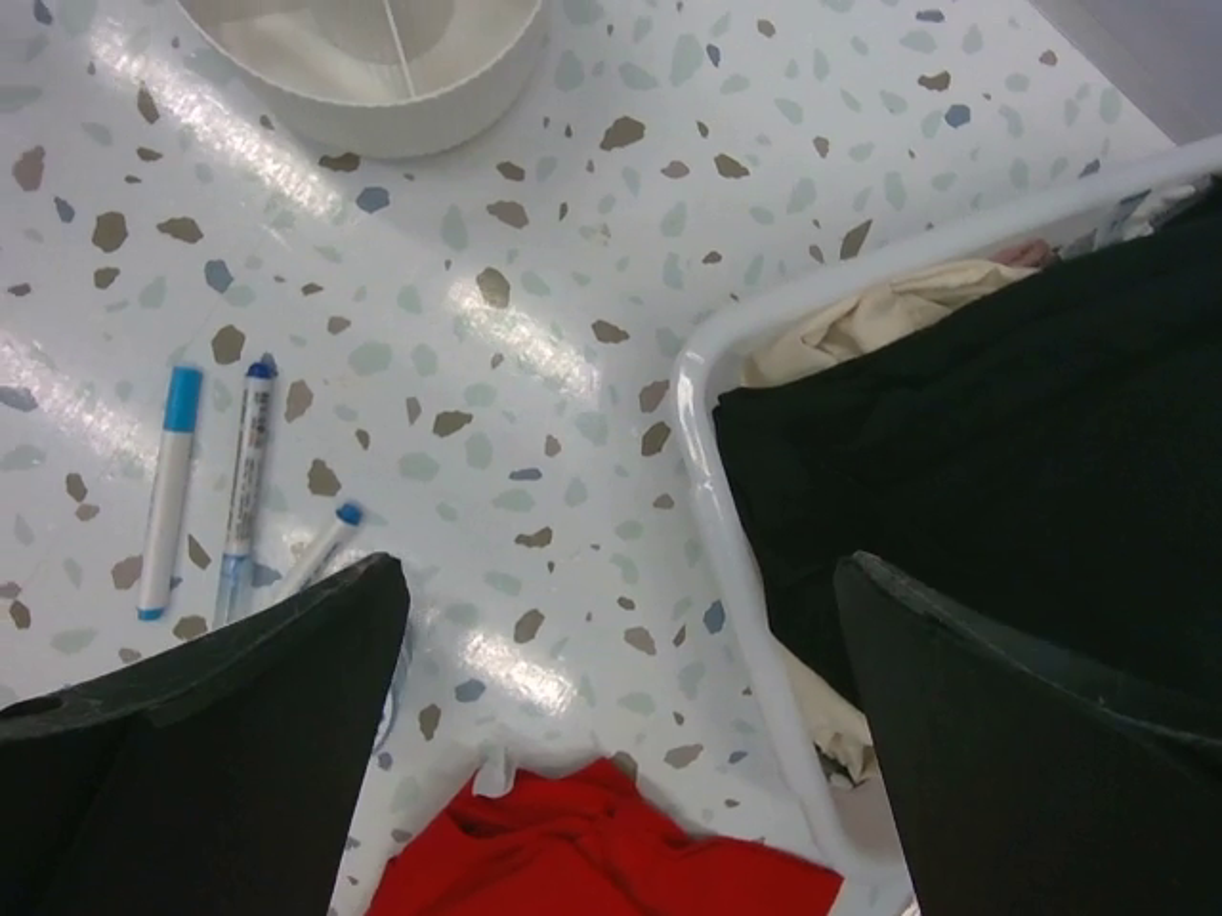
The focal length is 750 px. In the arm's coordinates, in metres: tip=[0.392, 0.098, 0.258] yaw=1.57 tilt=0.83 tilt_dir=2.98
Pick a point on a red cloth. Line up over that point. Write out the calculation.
Red cloth: at (575, 844)
Where the gripper would land: (538, 473)
Offset right in the image ≈ 0.017 m
Offset up in the image ≈ -0.196 m
Image right, in the arm's axes = (cos(yaw), sin(yaw)) = (cos(1.57), sin(1.57)) = (0.001, 1.000)
Image up, in the arm's axes = (-sin(yaw), cos(yaw)) = (-1.000, 0.001)
Move = offset right × image right + offset up × image up = 0.017 × (0.001, 1.000) + (-0.196) × (-1.000, 0.001) = (0.196, 0.017) m
Goal = tip + move = (0.392, 0.098) + (0.196, 0.017) = (0.588, 0.115) m
Length of the move = √(0.196² + 0.017²) = 0.197 m
Lined up before the move (within 0.02 m)? 0.197 ≥ 0.02, so no
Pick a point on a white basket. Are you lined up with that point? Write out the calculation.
White basket: at (850, 821)
Where the gripper would land: (538, 473)
Offset right in the image ≈ 0.128 m
Offset up in the image ≈ -0.147 m
Image right, in the arm's axes = (cos(yaw), sin(yaw)) = (cos(1.57), sin(1.57)) = (0.001, 1.000)
Image up, in the arm's axes = (-sin(yaw), cos(yaw)) = (-1.000, 0.001)
Move = offset right × image right + offset up × image up = 0.128 × (0.001, 1.000) + (-0.147) × (-1.000, 0.001) = (0.147, 0.128) m
Goal = tip + move = (0.392, 0.098) + (0.147, 0.128) = (0.539, 0.226) m
Length of the move = √(0.147² + 0.128²) = 0.195 m
Lined up (within 0.02 m)? 0.195 ≥ 0.02, so no
